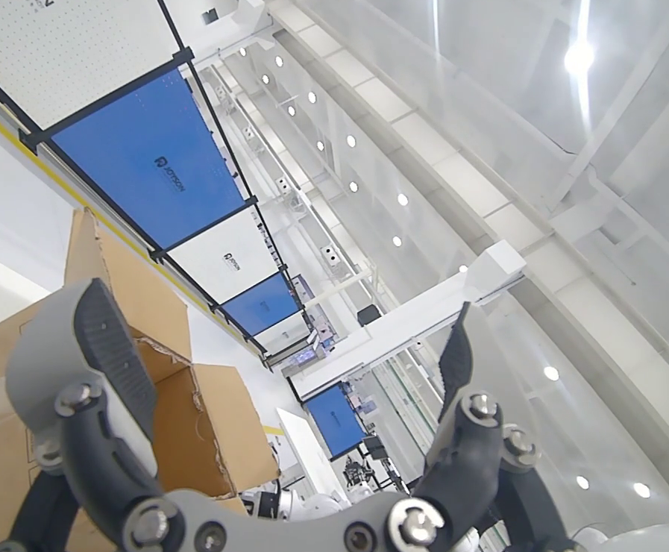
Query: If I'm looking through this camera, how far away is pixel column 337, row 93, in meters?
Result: approx. 6.43 m
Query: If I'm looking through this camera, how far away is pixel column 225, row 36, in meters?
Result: approx. 6.29 m
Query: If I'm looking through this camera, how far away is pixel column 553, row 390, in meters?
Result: approx. 5.30 m
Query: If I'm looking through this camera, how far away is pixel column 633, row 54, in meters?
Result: approx. 3.13 m
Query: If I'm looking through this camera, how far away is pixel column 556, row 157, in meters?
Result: approx. 4.34 m
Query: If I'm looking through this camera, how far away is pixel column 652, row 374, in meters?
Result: approx. 4.16 m
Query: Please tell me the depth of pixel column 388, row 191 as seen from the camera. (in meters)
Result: approx. 6.39 m
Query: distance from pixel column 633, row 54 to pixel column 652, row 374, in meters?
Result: approx. 3.30 m
